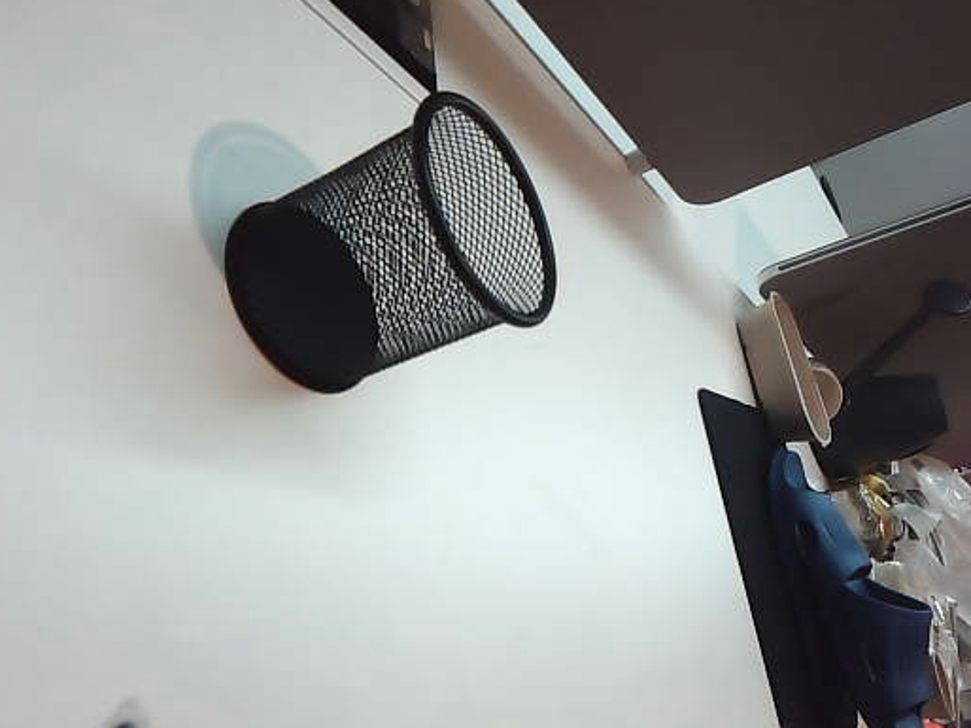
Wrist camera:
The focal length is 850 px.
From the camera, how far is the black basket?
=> About 11.6 inches
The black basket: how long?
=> About 5.0 inches
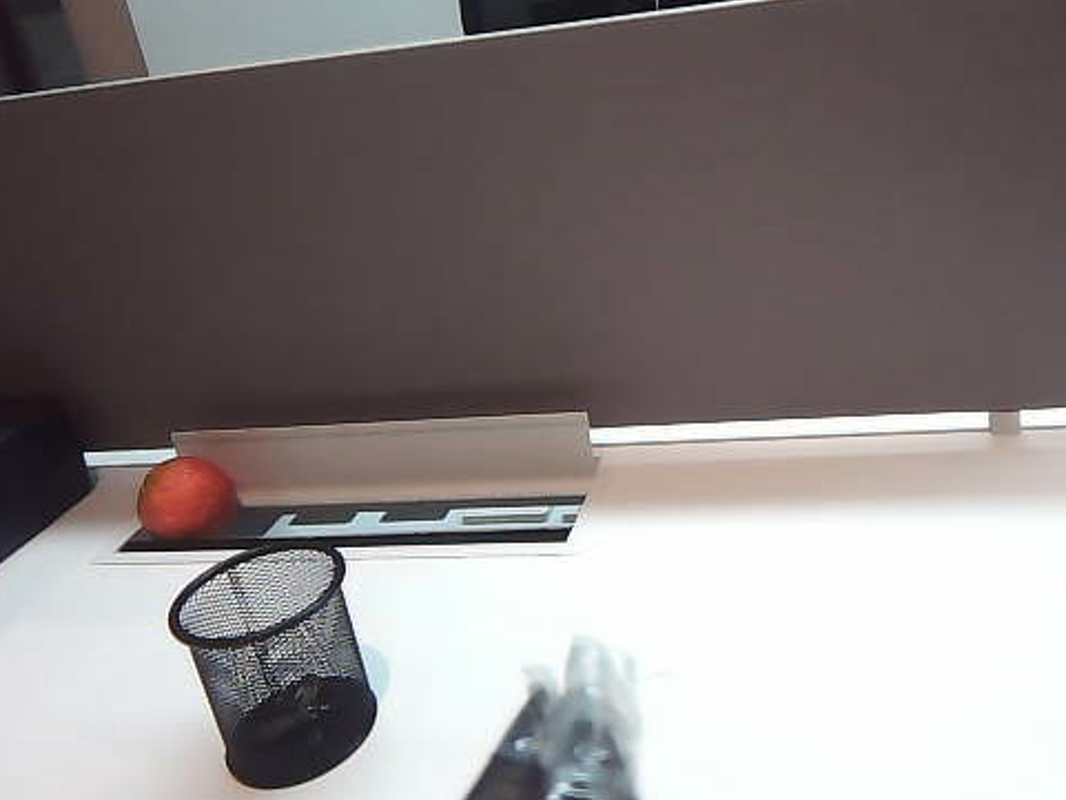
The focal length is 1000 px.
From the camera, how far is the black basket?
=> About 20.6 inches
